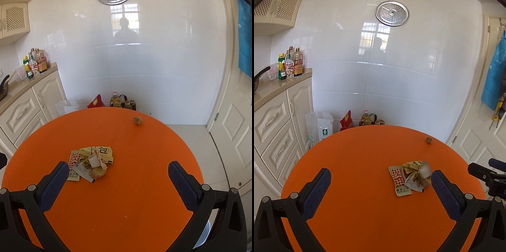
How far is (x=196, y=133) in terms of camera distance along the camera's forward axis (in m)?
1.132

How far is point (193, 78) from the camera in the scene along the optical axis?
86.6cm

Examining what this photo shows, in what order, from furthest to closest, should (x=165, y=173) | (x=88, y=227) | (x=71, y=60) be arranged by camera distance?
(x=71, y=60)
(x=165, y=173)
(x=88, y=227)

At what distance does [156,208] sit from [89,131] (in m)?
0.245

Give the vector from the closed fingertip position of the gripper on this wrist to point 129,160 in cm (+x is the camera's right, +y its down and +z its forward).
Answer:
(1.7, 3.2, 11.3)

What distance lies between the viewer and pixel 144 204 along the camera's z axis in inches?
6.67

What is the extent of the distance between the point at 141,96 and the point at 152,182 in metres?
0.930

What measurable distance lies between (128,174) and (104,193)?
60 mm

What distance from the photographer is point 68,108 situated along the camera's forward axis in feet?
3.153

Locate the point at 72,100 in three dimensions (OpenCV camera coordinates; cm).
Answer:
(-52.6, -25.8, 109.3)

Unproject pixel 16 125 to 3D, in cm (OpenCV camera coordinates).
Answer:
(-67.4, -0.6, 51.0)

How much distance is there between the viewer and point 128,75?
92.3 cm

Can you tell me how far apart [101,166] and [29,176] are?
0.199 metres

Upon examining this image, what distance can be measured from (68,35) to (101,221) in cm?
113.9

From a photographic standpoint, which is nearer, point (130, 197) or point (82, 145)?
point (130, 197)

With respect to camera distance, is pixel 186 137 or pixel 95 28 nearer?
pixel 95 28

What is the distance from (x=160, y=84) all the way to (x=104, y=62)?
0.501 m

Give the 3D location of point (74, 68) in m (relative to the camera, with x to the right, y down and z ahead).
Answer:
(-0.447, -0.511, 0.894)

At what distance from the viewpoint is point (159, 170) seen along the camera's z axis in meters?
0.218

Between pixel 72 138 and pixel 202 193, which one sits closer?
pixel 202 193

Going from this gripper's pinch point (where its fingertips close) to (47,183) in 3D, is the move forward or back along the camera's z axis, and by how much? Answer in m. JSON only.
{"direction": "back", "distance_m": 0.064}

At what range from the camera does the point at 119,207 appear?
0.554 ft

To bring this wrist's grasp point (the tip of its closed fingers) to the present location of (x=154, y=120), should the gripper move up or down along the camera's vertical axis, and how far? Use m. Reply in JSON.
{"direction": "up", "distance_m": 0.055}

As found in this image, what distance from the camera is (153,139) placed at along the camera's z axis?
279 millimetres

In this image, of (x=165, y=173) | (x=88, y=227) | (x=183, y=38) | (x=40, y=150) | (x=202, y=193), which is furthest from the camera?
(x=183, y=38)

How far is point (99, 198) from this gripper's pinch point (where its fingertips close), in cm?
11.1

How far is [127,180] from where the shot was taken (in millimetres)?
208
